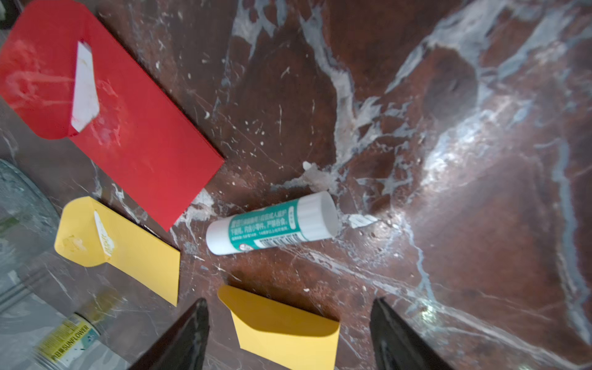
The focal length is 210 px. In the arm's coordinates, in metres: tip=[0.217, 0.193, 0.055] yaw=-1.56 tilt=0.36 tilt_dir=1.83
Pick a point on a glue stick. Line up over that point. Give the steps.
Glue stick: pixel (297, 221)
Where the gripper would land: (317, 229)
Error right in the image ~ -0.007 m
Error up in the image ~ 0.021 m
Image right, in the arm's axes = (cos(yaw), sin(yaw)) = (cos(-1.56), sin(-1.56)) = (0.011, -1.000)
Image up, in the arm's axes = (-sin(yaw), cos(yaw)) = (1.000, 0.011)
Move = error right * image right + error up * image up = -0.007 * (0.011, -1.000) + 0.021 * (1.000, 0.011) = (0.021, 0.007) m
Goal = tip + move = (0.217, 0.193) + (0.021, 0.007) = (0.238, 0.200) m
Distance to move = sqrt(0.021**2 + 0.007**2) = 0.022 m
Already lined up (within 0.02 m)? 0.022 >= 0.02, so no
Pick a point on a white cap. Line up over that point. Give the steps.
White cap: pixel (315, 210)
Where the gripper would land: (317, 229)
Error right in the image ~ 0.001 m
Error up in the image ~ 0.028 m
Image right, in the arm's axes = (cos(yaw), sin(yaw)) = (cos(-1.56), sin(-1.56)) = (0.011, -1.000)
Image up, in the arm's axes = (-sin(yaw), cos(yaw)) = (1.000, 0.011)
Move = error right * image right + error up * image up = 0.001 * (0.011, -1.000) + 0.028 * (1.000, 0.011) = (0.028, -0.001) m
Goal = tip + move = (0.217, 0.193) + (0.028, -0.001) = (0.245, 0.192) m
Distance to move = sqrt(0.028**2 + (-0.001)**2) = 0.028 m
Already lined up (within 0.02 m)? 0.028 >= 0.02, so no
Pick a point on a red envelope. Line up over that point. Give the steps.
Red envelope: pixel (142, 141)
Where the gripper would land: (317, 229)
Error right in the image ~ -0.129 m
Error up in the image ~ 0.039 m
Image right, in the arm's axes = (cos(yaw), sin(yaw)) = (cos(-1.56), sin(-1.56)) = (0.011, -1.000)
Image up, in the arm's axes = (-sin(yaw), cos(yaw)) = (1.000, 0.011)
Move = error right * image right + error up * image up = -0.129 * (0.011, -1.000) + 0.039 * (1.000, 0.011) = (0.038, 0.129) m
Goal = tip + move = (0.217, 0.193) + (0.038, 0.129) = (0.255, 0.322) m
Distance to move = sqrt(0.038**2 + 0.129**2) = 0.134 m
Already lined up (within 0.02 m)? 0.134 >= 0.02, so no
